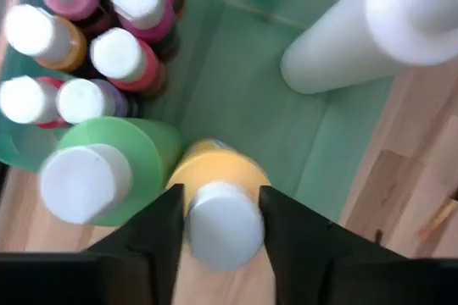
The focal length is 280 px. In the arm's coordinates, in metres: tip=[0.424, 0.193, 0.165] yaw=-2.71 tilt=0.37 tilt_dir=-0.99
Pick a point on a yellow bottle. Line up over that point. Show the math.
Yellow bottle: at (223, 178)
Going straight down, the gripper lands at: (223, 202)
Offset right in the picture ≈ 0.000 m
Offset up in the picture ≈ 0.009 m
Picture right, in the arm's axes = (cos(yaw), sin(yaw)) = (cos(-2.71), sin(-2.71)) = (-0.908, -0.418)
Picture up, in the arm's axes = (-sin(yaw), cos(yaw)) = (0.418, -0.908)
Move = offset right × picture right + offset up × picture up = 0.000 × (-0.908, -0.418) + 0.009 × (0.418, -0.908) = (0.004, -0.008) m
New position = tip + move = (0.424, 0.193) + (0.004, -0.008) = (0.428, 0.185) m
Length of the move = √(0.004² + (-0.008)²) = 0.009 m
Lined up before the move (within 0.02 m)? 0.009 < 0.02, so yes
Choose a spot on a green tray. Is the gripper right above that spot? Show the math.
Green tray: at (228, 102)
Going straight down, the gripper lands at: (223, 202)
Offset right in the picture ≈ 0.009 m
Offset up in the picture ≈ 0.070 m
Picture right, in the arm's axes = (cos(yaw), sin(yaw)) = (cos(-2.71), sin(-2.71)) = (-0.908, -0.418)
Picture up, in the arm's axes = (-sin(yaw), cos(yaw)) = (0.418, -0.908)
Move = offset right × picture right + offset up × picture up = 0.009 × (-0.908, -0.418) + 0.070 × (0.418, -0.908) = (0.021, -0.067) m
New position = tip + move = (0.424, 0.193) + (0.021, -0.067) = (0.445, 0.126) m
Length of the move = √(0.021² + (-0.067)²) = 0.070 m
Lined up (within 0.02 m)? 0.070 ≥ 0.02, so no
